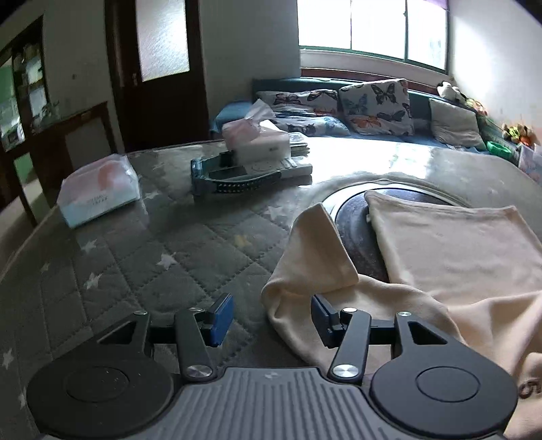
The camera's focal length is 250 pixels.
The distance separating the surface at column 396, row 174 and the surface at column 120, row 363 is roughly 16.8 inches.
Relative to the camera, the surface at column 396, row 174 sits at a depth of 14.6 inches.
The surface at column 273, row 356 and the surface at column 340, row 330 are 3.1 inches apart.
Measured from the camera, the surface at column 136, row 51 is 62.2 inches away.
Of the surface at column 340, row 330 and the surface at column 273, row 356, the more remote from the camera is the surface at column 273, row 356.
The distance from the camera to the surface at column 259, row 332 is 6.7 inches.
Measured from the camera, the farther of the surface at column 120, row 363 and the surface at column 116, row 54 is the surface at column 116, row 54.
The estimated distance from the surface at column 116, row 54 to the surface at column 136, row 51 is 9.5 inches.
